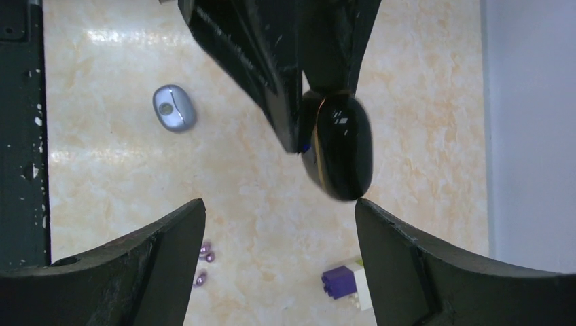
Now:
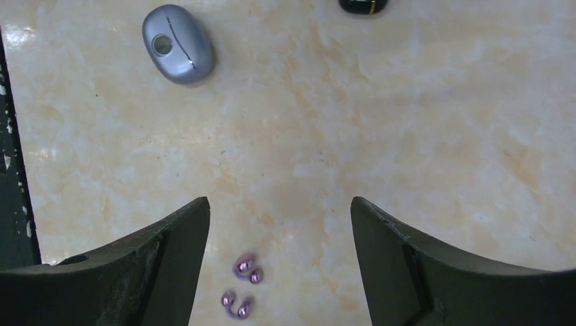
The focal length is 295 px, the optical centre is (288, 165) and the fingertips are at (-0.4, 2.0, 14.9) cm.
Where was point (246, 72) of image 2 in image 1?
[214, 127]
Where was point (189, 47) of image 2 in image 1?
[183, 111]
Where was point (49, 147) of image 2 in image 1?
[70, 164]
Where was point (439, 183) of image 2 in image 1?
[325, 203]
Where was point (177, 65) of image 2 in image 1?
[173, 121]
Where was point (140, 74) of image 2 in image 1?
[144, 122]
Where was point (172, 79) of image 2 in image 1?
[167, 128]
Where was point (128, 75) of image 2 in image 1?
[135, 122]
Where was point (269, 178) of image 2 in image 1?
[223, 194]
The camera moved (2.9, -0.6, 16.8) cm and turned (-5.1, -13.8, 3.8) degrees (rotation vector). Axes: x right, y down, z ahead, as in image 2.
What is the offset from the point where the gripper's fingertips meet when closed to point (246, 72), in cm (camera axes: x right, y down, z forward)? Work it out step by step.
In image 1: (214, 127)
Lens distortion: small
Corrected for the turn = (214, 127) rotated by (5.1, 13.8, -3.8) degrees = (283, 104)
Parallax in x = 283 - 246 = 37 px
Pixels from centre = 283 - 288 = -5 px
Depth = (focal length * move right - pixels from centre * move ahead) / parallax = (295 * 2.9 - (-5) * 16.8) / 37 = (855.5 - (-84)) / 37 = 939.5 / 37 = 25.4 cm
Right of the camera = (x - centre x) * depth / focal length = (246 - 288) * 25.4 / 295 = -3.6 cm
Down from the camera = (y - centre y) * depth / focal length = (72 - 165) * 25.4 / 295 = -8.0 cm
Offset = (right, down, depth) - fingertips = (-3.6, -8.0, 25.4) - (-0.4, 2.0, 14.9) = (-3.2, -10.0, 10.5) cm
Between the fingers? no
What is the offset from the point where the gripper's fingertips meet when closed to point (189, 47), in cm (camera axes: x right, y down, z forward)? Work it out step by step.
In image 1: (183, 111)
Lens distortion: small
Corrected for the turn = (183, 111) rotated by (5.1, 13.8, -3.8) degrees = (253, 92)
Parallax in x = 253 - 189 = 64 px
Pixels from centre = 253 - 288 = -35 px
Depth = (focal length * move right - pixels from centre * move ahead) / parallax = (295 * 2.9 - (-35) * 16.8) / 64 = (855.5 - (-588)) / 64 = 1443.5 / 64 = 22.6 cm
Right of the camera = (x - centre x) * depth / focal length = (189 - 288) * 22.6 / 295 = -7.6 cm
Down from the camera = (y - centre y) * depth / focal length = (47 - 165) * 22.6 / 295 = -9.0 cm
Offset = (right, down, depth) - fingertips = (-7.6, -9.0, 22.6) - (-0.4, 2.0, 14.9) = (-7.2, -11.0, 7.7) cm
Between the fingers? no
